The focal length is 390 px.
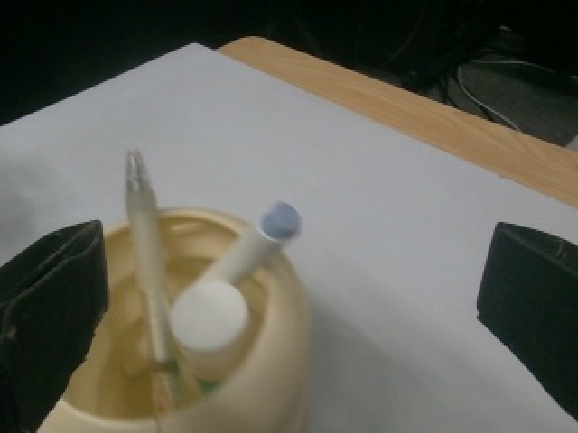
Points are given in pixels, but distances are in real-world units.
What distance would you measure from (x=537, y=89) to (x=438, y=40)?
0.471 meters

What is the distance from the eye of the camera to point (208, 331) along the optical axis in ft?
0.397

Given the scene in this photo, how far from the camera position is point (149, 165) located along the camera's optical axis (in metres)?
0.335

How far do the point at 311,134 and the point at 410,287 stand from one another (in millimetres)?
172

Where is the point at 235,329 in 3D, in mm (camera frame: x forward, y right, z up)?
(121, -17, -35)

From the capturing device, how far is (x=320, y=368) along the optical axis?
21.2 cm

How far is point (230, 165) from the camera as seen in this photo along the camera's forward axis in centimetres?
33.1

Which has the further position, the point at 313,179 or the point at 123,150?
the point at 123,150

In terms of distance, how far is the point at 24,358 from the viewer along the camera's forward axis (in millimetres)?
57

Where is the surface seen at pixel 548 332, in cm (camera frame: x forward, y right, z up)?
(7.7, 4.7, -2.2)

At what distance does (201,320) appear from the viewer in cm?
12.3

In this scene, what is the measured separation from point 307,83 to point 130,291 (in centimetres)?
36.2

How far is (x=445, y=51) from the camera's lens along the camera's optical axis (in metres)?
1.584

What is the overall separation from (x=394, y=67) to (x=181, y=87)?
137.8 cm

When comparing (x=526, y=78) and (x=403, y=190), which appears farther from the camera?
(x=526, y=78)

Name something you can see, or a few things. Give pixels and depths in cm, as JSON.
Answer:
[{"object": "fat white cap", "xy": [208, 320], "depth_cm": 12.3}]

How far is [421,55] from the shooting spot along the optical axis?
1525 mm

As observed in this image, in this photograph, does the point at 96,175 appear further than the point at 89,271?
Yes
